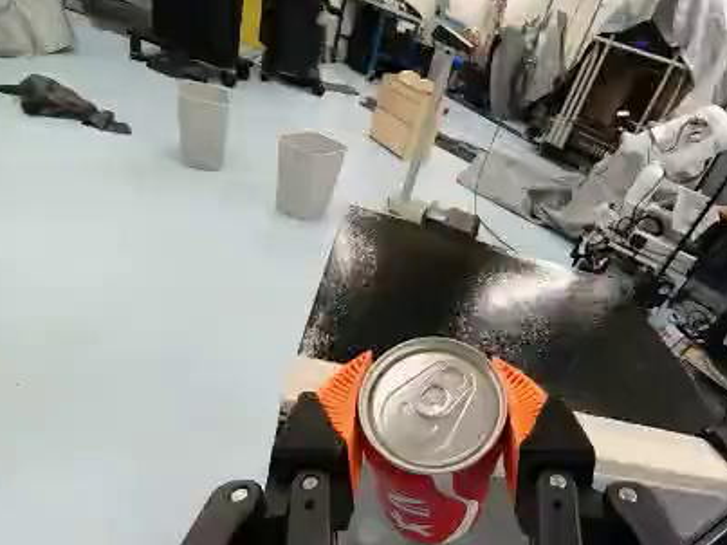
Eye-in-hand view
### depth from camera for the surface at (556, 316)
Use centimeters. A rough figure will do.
~54cm

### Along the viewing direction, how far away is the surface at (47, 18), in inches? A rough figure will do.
~142in

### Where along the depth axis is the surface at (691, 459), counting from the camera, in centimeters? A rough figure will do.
~35cm

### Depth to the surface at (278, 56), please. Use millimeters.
~4794mm

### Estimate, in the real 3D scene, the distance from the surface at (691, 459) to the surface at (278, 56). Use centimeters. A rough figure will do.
~516cm

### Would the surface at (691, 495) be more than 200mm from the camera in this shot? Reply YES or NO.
YES

